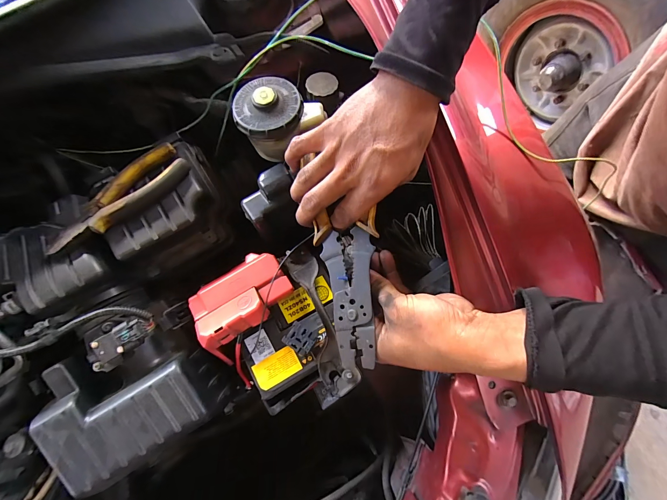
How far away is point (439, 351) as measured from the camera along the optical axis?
0.237m

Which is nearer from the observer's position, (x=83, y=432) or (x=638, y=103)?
(x=83, y=432)

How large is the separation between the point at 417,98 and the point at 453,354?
20.0cm

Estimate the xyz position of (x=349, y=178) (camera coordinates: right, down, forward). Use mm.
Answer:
(14, -60, 260)

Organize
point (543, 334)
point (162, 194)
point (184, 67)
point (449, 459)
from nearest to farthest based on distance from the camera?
point (543, 334)
point (449, 459)
point (162, 194)
point (184, 67)

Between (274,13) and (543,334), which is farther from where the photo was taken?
(274,13)

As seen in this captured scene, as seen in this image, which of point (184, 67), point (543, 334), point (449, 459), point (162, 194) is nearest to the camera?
point (543, 334)

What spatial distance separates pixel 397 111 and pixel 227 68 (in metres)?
0.270

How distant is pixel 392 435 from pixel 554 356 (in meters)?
0.485

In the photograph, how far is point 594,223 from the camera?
46.1cm

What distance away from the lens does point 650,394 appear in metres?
0.208

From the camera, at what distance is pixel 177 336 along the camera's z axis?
0.389 meters

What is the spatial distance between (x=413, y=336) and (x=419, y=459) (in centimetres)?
20.5

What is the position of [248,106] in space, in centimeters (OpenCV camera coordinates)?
(-8.6, -14.6, 31.1)

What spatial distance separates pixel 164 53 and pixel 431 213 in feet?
1.307

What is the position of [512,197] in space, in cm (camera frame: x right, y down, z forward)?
(18.0, -5.3, 30.7)

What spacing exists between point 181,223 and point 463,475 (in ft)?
1.206

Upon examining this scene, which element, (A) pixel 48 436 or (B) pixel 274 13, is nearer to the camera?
(A) pixel 48 436

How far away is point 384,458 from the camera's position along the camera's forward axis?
17.10 inches

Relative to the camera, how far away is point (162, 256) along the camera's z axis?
0.364 metres

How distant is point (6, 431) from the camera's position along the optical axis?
0.363 metres

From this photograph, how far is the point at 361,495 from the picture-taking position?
43.1cm

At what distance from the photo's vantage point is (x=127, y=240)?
31.4 centimetres
